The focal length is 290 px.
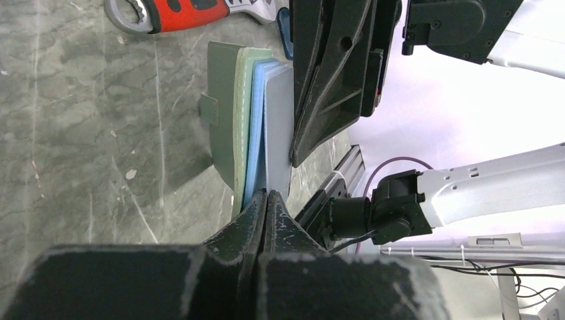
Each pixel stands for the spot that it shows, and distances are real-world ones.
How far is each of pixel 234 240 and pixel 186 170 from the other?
0.165m

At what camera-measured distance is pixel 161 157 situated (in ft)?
0.708

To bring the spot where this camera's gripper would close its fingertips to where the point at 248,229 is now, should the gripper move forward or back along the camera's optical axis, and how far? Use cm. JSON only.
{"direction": "back", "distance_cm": 5.7}

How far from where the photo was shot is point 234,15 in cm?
32.7

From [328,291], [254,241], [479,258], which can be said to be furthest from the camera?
[479,258]

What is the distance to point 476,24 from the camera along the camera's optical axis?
8.75 inches

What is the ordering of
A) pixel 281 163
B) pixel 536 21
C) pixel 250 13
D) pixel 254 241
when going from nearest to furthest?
pixel 254 241 < pixel 281 163 < pixel 536 21 < pixel 250 13

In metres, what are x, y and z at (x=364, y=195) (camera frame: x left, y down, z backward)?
(-0.186, 0.074, -0.646)

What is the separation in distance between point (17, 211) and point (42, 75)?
0.074 m

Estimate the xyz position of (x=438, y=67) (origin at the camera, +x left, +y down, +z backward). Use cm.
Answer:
(-31.3, -19.0, -57.1)

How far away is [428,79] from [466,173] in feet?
1.011

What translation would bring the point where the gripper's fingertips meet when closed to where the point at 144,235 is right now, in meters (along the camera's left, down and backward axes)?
(0.087, 0.033, -0.045)

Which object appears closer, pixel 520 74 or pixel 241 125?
pixel 241 125

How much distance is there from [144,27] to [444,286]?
3.495ft

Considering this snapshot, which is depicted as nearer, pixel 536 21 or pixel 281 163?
pixel 281 163

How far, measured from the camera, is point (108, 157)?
0.596 ft

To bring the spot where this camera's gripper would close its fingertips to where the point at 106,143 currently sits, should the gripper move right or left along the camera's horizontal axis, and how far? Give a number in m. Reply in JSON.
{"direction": "left", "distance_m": 0.105}

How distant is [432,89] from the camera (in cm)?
59.2

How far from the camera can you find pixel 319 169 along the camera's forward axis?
475mm

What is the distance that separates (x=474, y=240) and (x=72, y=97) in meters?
0.798

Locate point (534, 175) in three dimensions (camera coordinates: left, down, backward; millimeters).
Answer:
(-271, 15, -304)

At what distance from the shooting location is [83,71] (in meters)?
0.176

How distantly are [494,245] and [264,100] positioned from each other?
0.747 m

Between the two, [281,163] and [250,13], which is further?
[250,13]

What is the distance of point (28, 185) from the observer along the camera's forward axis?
14.5 centimetres

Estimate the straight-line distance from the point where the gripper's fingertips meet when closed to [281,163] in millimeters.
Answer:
22

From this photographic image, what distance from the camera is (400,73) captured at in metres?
0.604
